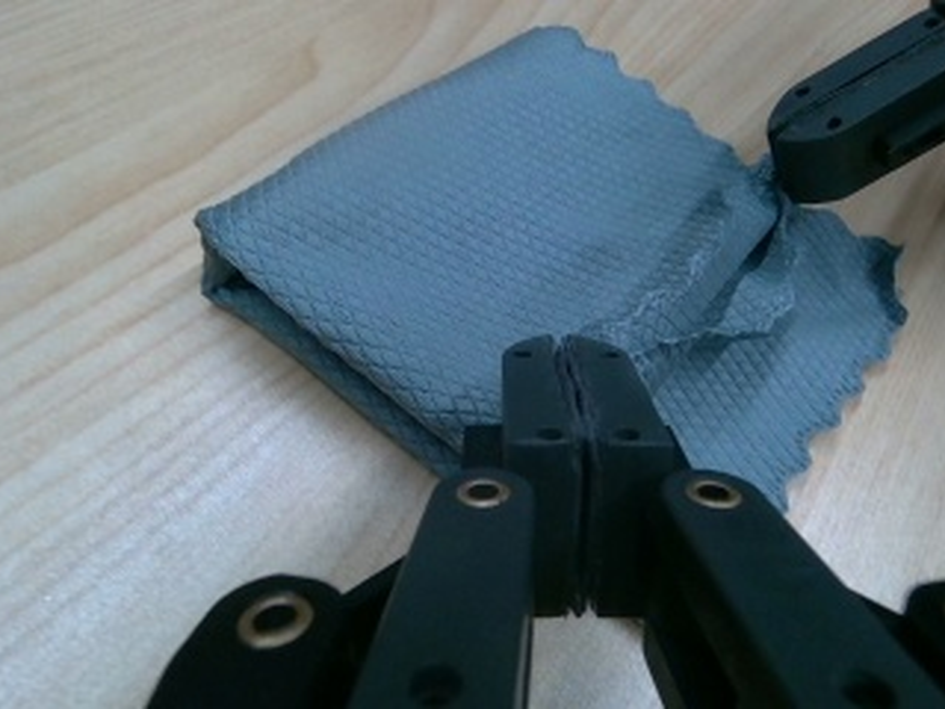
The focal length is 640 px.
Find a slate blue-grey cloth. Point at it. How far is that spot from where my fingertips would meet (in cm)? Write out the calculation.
Where the fingertips would meet: at (554, 391), depth ≈ 11.2 cm
Slate blue-grey cloth: at (524, 208), depth ≈ 13.2 cm
Ahead = object depth - fingertip depth = 13.2 - 11.2 = 2.0 cm
Right of the fingertips ≈ -0.4 cm
Down from the fingertips ≈ -3.7 cm
Total distance = √(ahead² + right² + down²) = √(2.0² + (-0.4)² + (-3.7)²) = 4.2 cm
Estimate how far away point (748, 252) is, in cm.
14.0
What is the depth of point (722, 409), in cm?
11.8
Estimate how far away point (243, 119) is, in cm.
16.1
